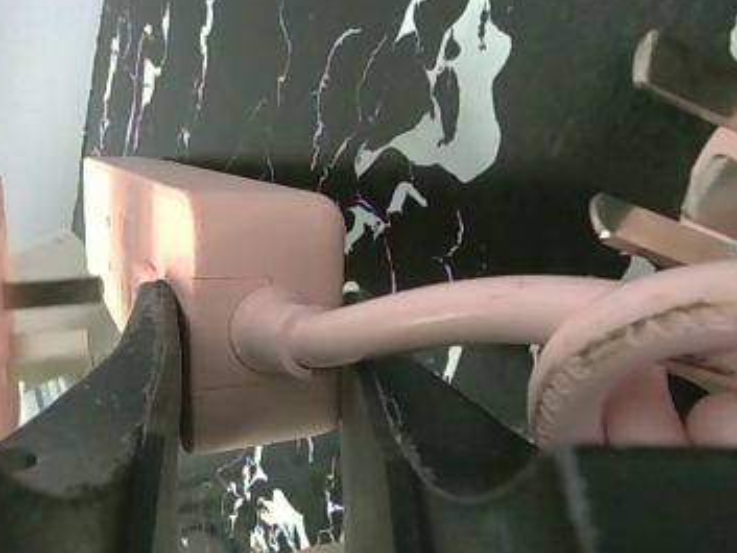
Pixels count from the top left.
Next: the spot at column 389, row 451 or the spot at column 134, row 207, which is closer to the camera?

the spot at column 389, row 451

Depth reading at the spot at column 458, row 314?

approximately 0.090m

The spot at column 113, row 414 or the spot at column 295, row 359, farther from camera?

the spot at column 295, row 359

